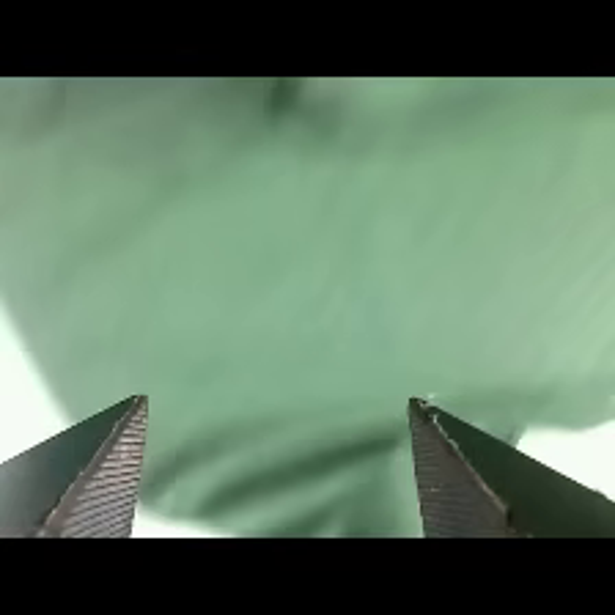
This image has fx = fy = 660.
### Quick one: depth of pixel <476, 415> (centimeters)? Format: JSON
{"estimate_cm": 34.8}

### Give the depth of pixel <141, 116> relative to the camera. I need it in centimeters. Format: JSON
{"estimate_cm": 19.2}

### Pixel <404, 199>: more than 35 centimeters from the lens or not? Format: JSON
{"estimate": false}

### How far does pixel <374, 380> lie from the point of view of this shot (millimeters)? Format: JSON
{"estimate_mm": 298}

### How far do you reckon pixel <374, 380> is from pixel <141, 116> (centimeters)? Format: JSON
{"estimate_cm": 15.9}

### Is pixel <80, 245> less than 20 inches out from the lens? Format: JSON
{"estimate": true}

